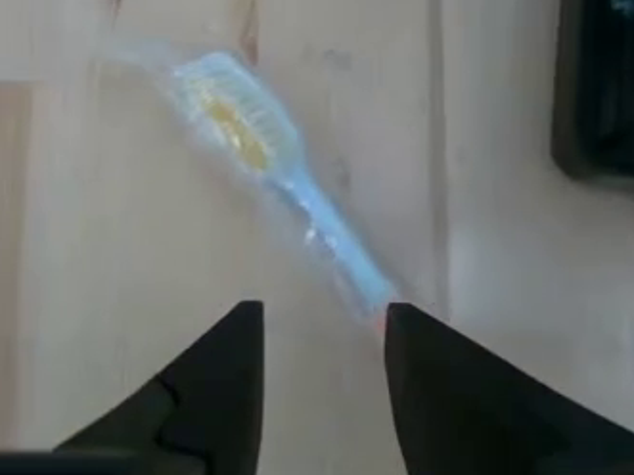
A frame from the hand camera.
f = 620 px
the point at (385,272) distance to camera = 14.0 cm
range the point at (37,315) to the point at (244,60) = 7.5 cm
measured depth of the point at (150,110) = 14.1 cm
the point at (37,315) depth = 13.3 cm
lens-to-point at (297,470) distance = 13.3 cm
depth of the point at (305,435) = 13.4 cm
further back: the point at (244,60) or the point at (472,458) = The point at (244,60)
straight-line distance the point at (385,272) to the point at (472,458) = 7.1 cm
